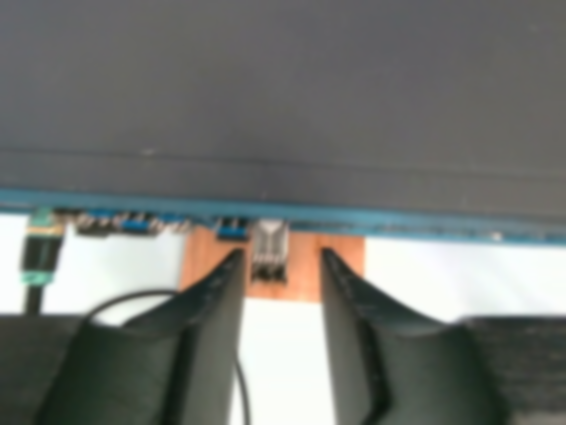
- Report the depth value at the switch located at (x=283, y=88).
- 13.7cm
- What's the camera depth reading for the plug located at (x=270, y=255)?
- 13.5cm
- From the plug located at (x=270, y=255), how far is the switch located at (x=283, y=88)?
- 6.6cm
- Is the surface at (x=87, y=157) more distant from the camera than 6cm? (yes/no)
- yes
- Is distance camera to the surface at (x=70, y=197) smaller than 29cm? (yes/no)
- yes
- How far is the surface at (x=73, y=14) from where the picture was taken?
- 14.6cm
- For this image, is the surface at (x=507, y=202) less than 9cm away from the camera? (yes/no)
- no
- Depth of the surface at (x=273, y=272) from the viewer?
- 13.7cm
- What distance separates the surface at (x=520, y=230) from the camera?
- 12.5cm
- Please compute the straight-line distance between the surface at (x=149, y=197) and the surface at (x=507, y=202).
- 13.3cm
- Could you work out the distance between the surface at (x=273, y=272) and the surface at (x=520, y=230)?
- 9.3cm
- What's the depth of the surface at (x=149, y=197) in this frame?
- 13.2cm
